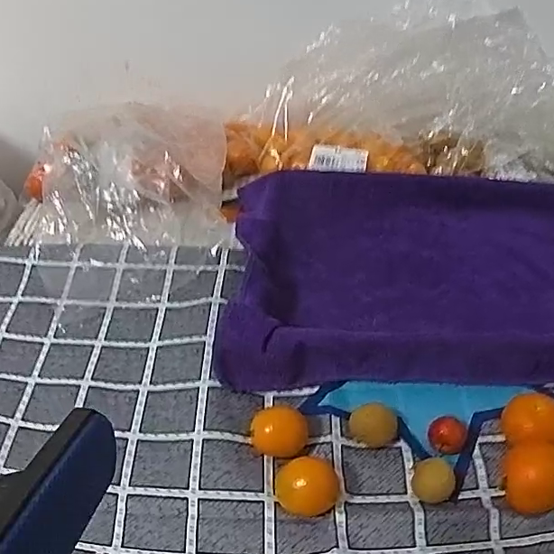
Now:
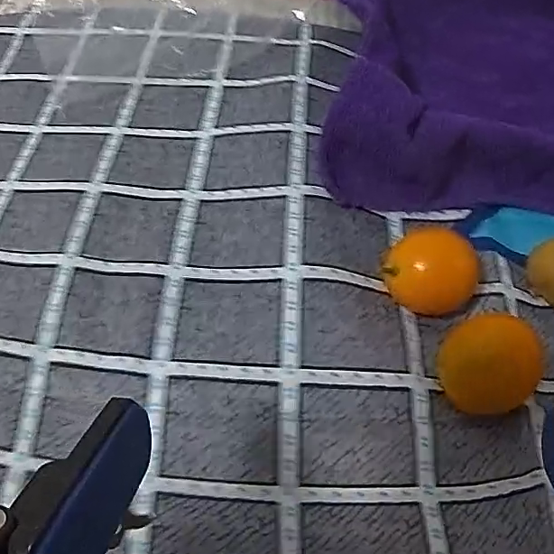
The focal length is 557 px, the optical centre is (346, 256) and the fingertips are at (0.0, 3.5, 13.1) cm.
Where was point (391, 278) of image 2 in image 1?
[252, 437]
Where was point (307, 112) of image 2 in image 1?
[217, 325]
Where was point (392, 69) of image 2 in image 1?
[257, 300]
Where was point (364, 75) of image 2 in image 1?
[233, 310]
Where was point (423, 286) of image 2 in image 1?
[270, 441]
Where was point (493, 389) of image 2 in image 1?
[305, 503]
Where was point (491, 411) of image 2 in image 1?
[311, 514]
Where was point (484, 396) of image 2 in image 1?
[301, 506]
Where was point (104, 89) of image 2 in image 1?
[89, 311]
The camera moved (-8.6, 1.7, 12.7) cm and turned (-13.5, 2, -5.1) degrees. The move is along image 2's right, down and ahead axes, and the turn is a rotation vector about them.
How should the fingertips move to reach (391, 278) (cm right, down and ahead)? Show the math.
Match in image 1: (252, 437)
Lens distortion: small
Corrected for the turn = (252, 437) rotated by (13.5, -2, 5.1) degrees = (227, 291)
Disparity in x = 227 - 391 = -164 px
Pixels from centre = 227 - 346 = -119 px
Depth = (focal length × move right - pixels from centre × move ahead) / disparity = (557 × (-8.6) - (-119) × 12.7) / (-164) = (-4790.2 - (-1511.3)) / (-164) = -3278.9 / (-164) = 20.0 cm
Right of the camera = (x - centre x) × depth / focal length = (391 - 346) × 20.0 / 557 = 1.6 cm
Down from the camera = (y - centre y) × depth / focal length = (278 - 256) × 20.0 / 557 = 0.8 cm
From the fingertips = (right, down, depth) - fingertips = (1.6, 0.8, 20.0) - (0.0, 3.5, 13.1) = (1.6, -2.7, 6.9) cm
Is that point where the fingertips would close? no
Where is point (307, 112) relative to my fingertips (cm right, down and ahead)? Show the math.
Match in image 1: (217, 325)
Lens distortion: small
Corrected for the turn = (217, 325) rotated by (13.5, -2, 5.1) degrees = (196, 181)
Disparity in x = 196 - 307 = -111 px
Pixels from centre = 196 - 346 = -150 px
Depth = (focal length × move right - pixels from centre × move ahead) / disparity = (557 × (-8.6) - (-150) × 12.7) / (-111) = (-4790.2 - (-1905)) / (-111) = -2885.2 / (-111) = 26.0 cm
Right of the camera ≈ -1.9 cm
Down from the camera ≈ -6.9 cm
From the fingertips = (right, down, depth) - fingertips = (-1.9, -6.9, 26.0) - (0.0, 3.5, 13.1) = (-1.9, -10.4, 12.9) cm
Is that point where the fingertips would close? no
